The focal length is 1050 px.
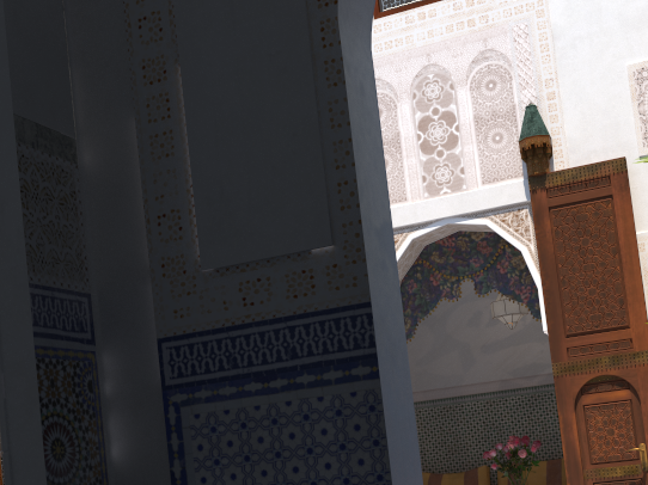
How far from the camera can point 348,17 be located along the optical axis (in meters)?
1.73

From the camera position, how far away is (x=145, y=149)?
1976mm

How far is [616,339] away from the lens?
600 centimetres

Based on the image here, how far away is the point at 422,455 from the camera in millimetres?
8775

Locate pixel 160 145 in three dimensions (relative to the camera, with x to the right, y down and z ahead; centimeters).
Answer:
(-30, -17, 196)

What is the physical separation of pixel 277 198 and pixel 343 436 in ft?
1.41

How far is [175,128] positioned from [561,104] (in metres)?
4.82

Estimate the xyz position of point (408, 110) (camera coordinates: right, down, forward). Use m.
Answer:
(0.54, -0.82, 6.81)

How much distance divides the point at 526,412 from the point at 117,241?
6964mm

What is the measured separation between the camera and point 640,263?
6057 mm

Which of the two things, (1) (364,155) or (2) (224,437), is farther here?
(2) (224,437)

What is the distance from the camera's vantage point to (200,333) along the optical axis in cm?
187

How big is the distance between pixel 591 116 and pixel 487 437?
326cm

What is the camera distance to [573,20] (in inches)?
255

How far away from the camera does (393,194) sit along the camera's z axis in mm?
6764

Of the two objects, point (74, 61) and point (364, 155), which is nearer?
point (364, 155)

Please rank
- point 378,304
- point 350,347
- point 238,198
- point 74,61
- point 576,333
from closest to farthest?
point 378,304 → point 350,347 → point 238,198 → point 74,61 → point 576,333

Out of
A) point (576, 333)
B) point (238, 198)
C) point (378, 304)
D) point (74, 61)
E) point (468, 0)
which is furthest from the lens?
point (468, 0)

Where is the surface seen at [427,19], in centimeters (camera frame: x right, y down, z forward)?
(66, -139, 686)

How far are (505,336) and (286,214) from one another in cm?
706

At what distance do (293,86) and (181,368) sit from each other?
534mm

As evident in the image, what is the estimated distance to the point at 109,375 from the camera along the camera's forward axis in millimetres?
1952

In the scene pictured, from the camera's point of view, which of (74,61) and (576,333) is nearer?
(74,61)
